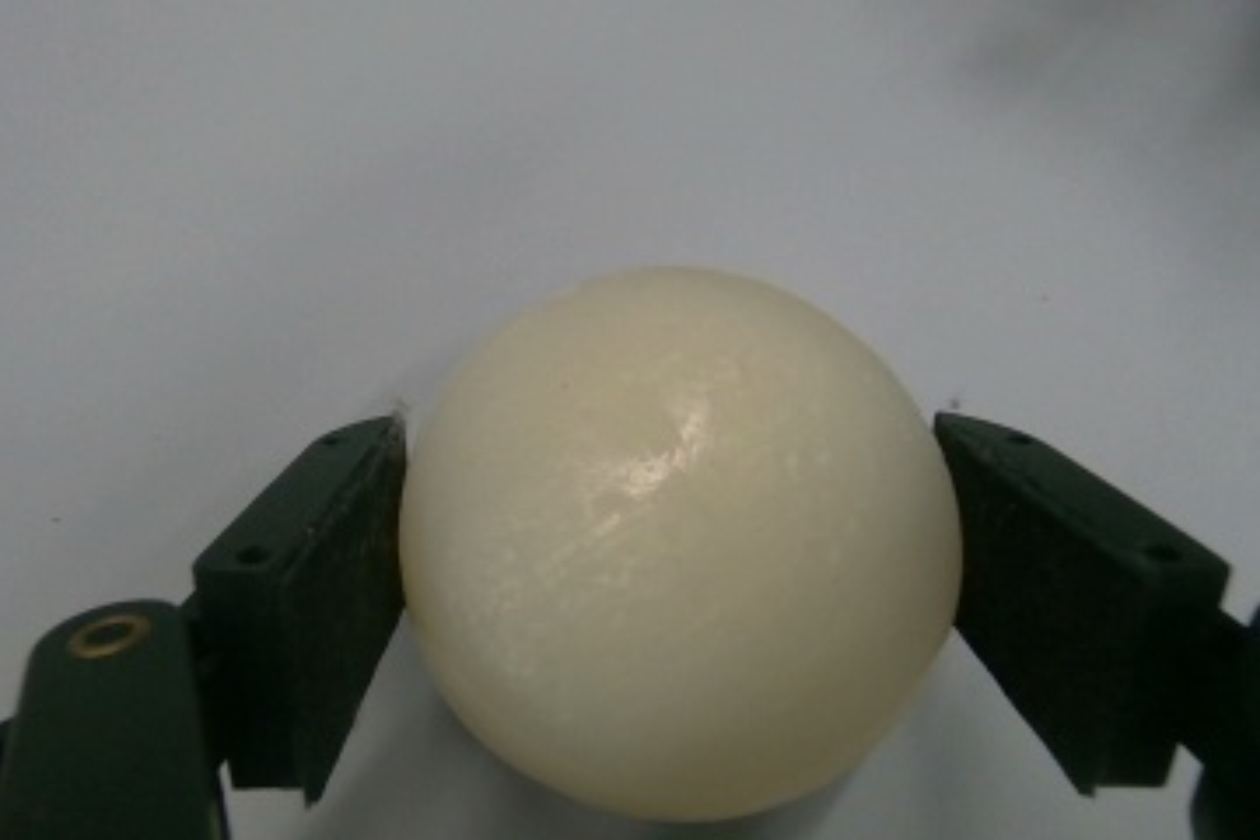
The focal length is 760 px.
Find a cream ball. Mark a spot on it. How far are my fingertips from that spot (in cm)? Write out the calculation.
Where the fingertips would meet: at (653, 470), depth ≈ 11.4 cm
Cream ball: at (684, 516), depth ≈ 7.3 cm
Ahead = object depth − fingertip depth = 7.3 − 11.4 = -4.1 cm
Right of the fingertips ≈ 0.0 cm
Down from the fingertips ≈ 0.2 cm
Distance = √(ahead² + right² + down²) = √((-4.1)² + 0.0² + 0.2²) = 4.1 cm
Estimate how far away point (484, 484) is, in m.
0.078
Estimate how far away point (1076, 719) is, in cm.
7.3
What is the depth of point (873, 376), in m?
0.084
